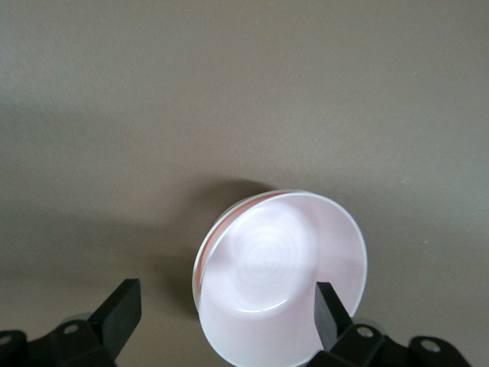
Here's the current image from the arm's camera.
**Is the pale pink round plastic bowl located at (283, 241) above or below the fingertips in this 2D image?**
above

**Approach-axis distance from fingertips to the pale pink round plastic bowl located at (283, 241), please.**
approx. 63 mm

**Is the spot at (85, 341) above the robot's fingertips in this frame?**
no

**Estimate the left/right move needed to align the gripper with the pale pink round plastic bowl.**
38 mm to the right

